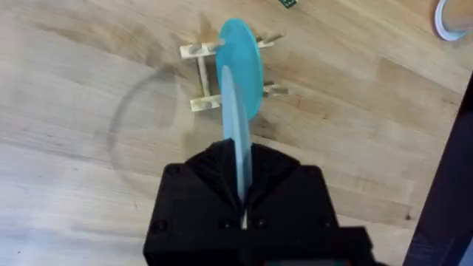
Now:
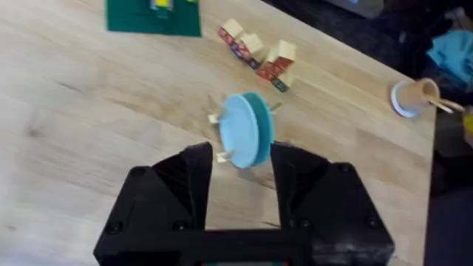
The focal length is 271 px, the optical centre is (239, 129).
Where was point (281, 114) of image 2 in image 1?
[284, 43]
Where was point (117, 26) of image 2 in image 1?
out of view
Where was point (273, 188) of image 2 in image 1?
[267, 137]
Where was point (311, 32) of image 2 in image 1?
out of view
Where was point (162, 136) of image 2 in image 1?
[119, 76]
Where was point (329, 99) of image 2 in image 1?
[350, 16]
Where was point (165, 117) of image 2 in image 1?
[120, 50]
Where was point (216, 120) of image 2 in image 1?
[191, 54]
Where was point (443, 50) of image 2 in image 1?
out of view
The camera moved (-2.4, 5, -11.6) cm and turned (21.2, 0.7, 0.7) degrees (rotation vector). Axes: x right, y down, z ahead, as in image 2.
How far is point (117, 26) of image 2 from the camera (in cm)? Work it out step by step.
Same point in image 1: out of view, so can't triangulate
Depth by eye ≈ 45.7 cm
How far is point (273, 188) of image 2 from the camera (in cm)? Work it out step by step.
Same point in image 1: (267, 137)
Lens distortion: small
With the camera's turn undone = (267, 137) rotated by (-21.2, -0.7, -0.7) degrees = (267, 243)
Shift in y = 243 − 188 = 55 px
Pixels from centre = 243 − 129 = 114 px
Depth = (focal length × move down − pixels from centre × move ahead) ÷ shift = (271 × 5 − 114 × (-11.6)) ÷ 55 = (1355 − (-1322.4)) ÷ 55 = 2677.4 ÷ 55 = 48.7 cm
